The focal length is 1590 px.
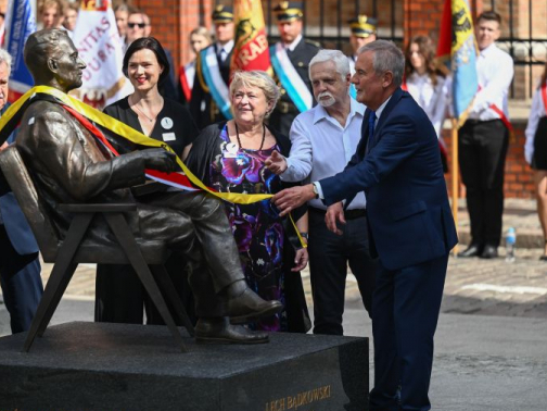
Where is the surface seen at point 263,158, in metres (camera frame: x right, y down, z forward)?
(-0.05, -0.24, 7.93)

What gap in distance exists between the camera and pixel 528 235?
50.0 ft

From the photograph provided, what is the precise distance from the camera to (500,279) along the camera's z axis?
13.2 metres

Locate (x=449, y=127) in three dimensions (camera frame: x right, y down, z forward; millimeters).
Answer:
(2008, -884, 18177)

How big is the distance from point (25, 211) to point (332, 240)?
1.72 meters

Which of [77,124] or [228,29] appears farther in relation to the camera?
[228,29]

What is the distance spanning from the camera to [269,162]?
25.0 ft

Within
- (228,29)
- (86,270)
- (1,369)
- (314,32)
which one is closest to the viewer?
(1,369)

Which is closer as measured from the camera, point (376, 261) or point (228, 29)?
point (376, 261)

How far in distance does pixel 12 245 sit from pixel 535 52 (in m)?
14.5

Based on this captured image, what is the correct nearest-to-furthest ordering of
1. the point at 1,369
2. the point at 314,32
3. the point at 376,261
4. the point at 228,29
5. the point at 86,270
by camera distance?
the point at 1,369, the point at 376,261, the point at 86,270, the point at 228,29, the point at 314,32

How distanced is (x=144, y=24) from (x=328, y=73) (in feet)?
29.0

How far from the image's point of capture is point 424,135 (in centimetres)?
729

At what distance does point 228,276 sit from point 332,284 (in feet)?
3.82

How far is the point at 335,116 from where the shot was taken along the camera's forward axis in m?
8.18

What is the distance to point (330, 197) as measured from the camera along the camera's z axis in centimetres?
724

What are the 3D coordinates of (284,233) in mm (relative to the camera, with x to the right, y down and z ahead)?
(58, 140, 8064)

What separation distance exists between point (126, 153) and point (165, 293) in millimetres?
726

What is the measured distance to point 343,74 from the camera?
809 cm

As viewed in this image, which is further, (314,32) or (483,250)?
(314,32)

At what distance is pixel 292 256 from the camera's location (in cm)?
805

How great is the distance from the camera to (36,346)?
23.4 ft

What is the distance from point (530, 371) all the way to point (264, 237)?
6.91ft
